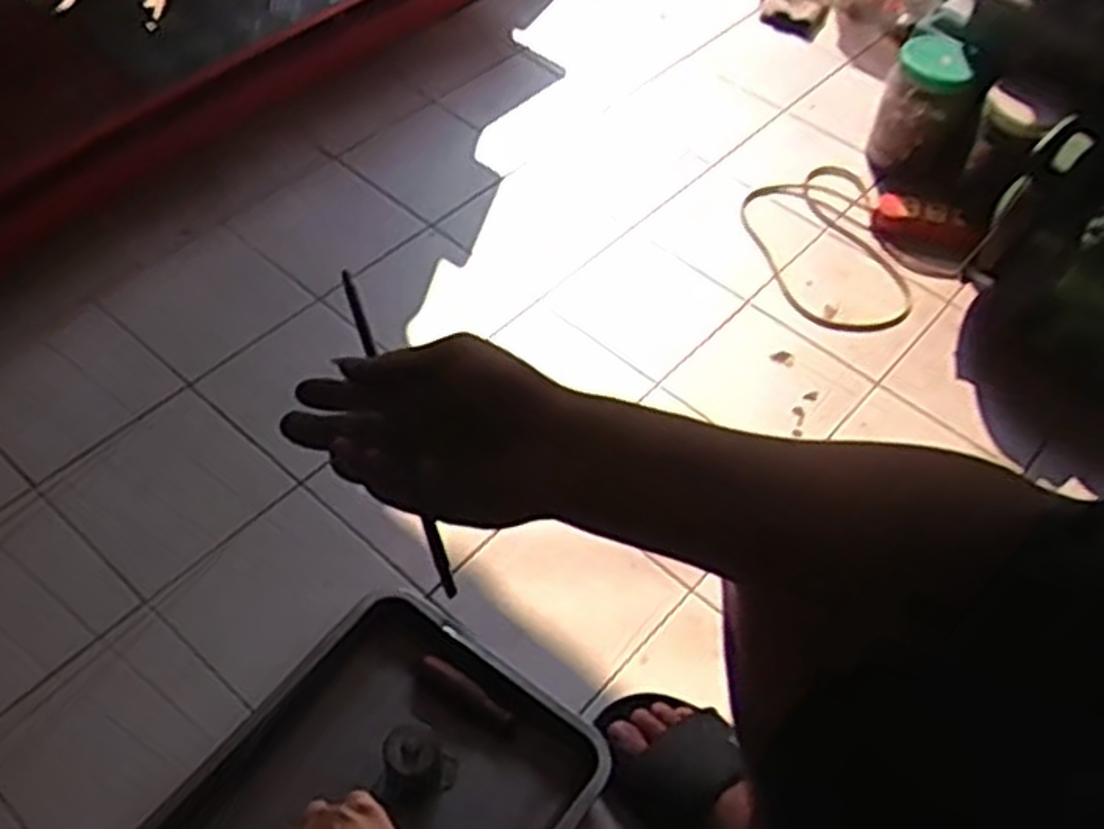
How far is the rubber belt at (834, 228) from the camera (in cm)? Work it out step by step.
Opposite edges: (812, 169), (880, 332)
Actual size ≈ 24.3 cm
Size in pixels = sqrt((880 - 812)^2 + (332 - 169)^2) = 177 px
Focal length ≈ 1000 px
Depth = focal length * actual size / size in pixels = 1000 * 24.3 / 177 = 137.3 cm
